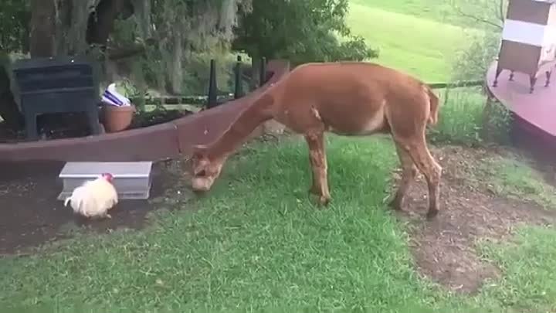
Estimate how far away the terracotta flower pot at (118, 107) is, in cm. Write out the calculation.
Opposite edges: (115, 83), (115, 132)
True span ≈ 34.5 cm
Span in the image = 132 − 83 = 49 px
Focal length ≈ 790 px
Depth = focal length × true span ÷ span in the image = 790 × 34.5 ÷ 49 = 556.2 cm
